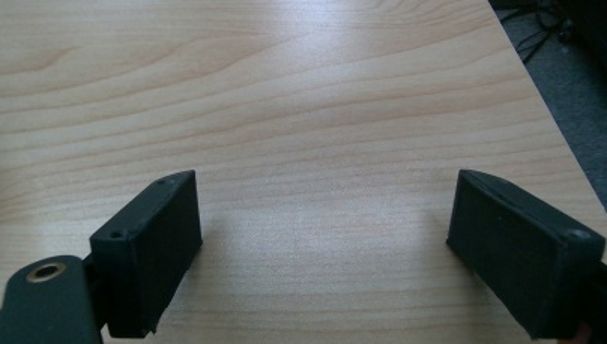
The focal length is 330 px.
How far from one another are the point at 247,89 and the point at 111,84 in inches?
2.31

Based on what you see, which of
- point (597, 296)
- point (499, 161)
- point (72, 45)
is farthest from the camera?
point (72, 45)

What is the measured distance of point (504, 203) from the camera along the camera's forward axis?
70 millimetres

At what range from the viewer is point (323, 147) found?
0.121 m

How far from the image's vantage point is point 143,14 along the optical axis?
15.9cm

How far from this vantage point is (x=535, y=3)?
1257 millimetres

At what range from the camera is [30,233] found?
0.106m

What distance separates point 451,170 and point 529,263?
0.055 metres

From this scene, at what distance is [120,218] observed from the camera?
65 millimetres

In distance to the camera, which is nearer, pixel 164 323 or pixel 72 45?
pixel 164 323

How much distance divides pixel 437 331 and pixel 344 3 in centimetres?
14.6

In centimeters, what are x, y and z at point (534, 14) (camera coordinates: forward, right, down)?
(123.0, 87.1, -59.6)

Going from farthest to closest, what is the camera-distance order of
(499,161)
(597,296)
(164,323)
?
(499,161), (164,323), (597,296)

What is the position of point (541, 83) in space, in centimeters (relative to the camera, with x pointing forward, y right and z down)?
(106.4, 77.6, -28.9)

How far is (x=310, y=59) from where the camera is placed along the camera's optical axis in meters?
0.142

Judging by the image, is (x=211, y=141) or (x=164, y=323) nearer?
(x=164, y=323)

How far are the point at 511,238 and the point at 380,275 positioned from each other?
4.1cm

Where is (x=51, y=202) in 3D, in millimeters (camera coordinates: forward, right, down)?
(111, -87, 10)

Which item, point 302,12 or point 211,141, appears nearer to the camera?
point 211,141

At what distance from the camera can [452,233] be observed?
10.1cm

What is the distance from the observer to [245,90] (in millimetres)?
134

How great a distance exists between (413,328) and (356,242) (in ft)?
0.092
